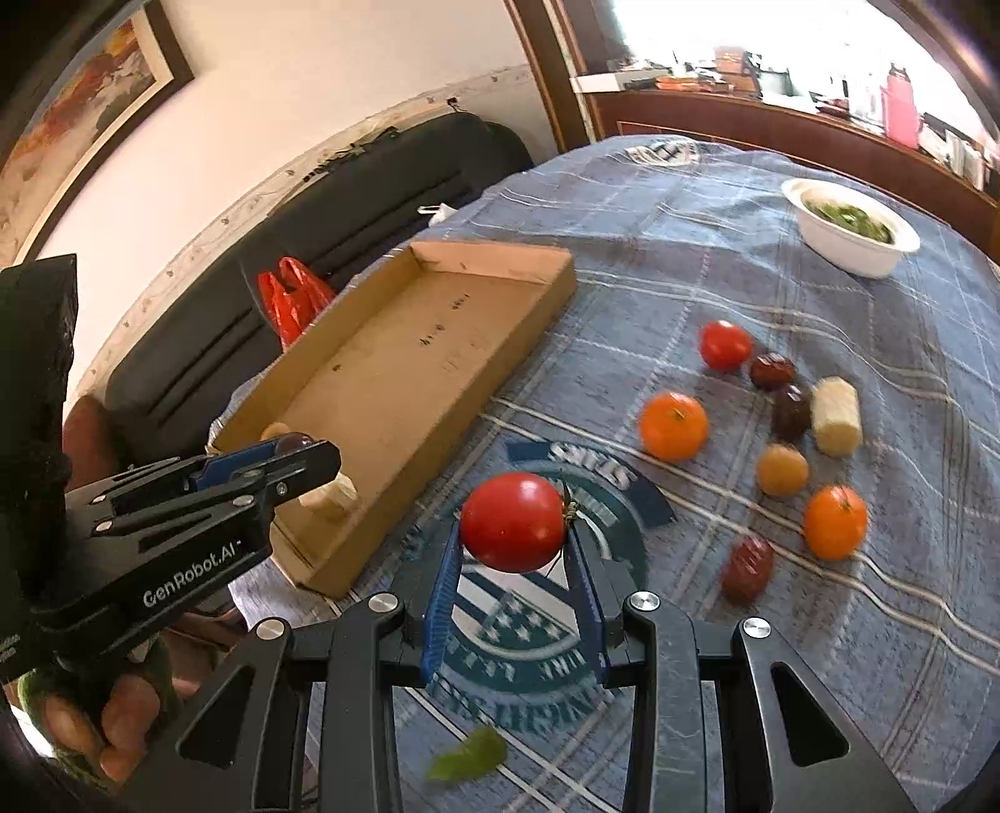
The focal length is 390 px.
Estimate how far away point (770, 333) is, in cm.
21.7
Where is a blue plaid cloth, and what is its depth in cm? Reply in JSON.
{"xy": [679, 232], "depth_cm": 30.8}
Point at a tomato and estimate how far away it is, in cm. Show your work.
Pixel: (512, 523)
Edges: (459, 522), (564, 522)
Size in pixels = 564 - 459 = 105 px
Physical size ≈ 3.1 cm
Distance = focal length · physical size / size in pixels = 390 · 3.1 / 105 = 11.5 cm
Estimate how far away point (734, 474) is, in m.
0.176
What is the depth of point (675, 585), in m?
0.155
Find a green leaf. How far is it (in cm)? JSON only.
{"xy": [480, 755], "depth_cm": 12.3}
